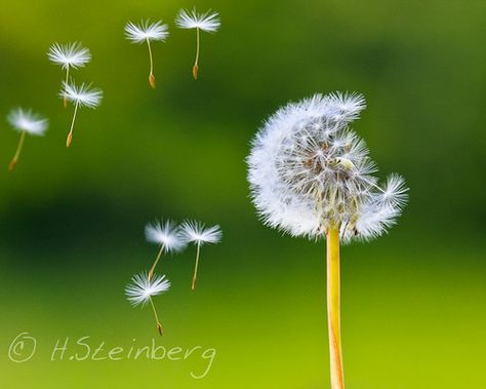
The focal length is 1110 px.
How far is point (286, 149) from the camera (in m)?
0.254
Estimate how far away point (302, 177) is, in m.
0.251
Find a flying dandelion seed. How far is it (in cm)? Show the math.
Pixel: (199, 25)
Opposite edges: (195, 8), (196, 79)
Size in the image = sqrt((196 - 195)^2 + (79 - 8)^2) = 71 px
True size ≈ 1.8 cm
Distance from the camera = focal length * true size / size in the image = 1110 * 1.8 / 71 = 28.1 cm
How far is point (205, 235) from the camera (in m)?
0.269
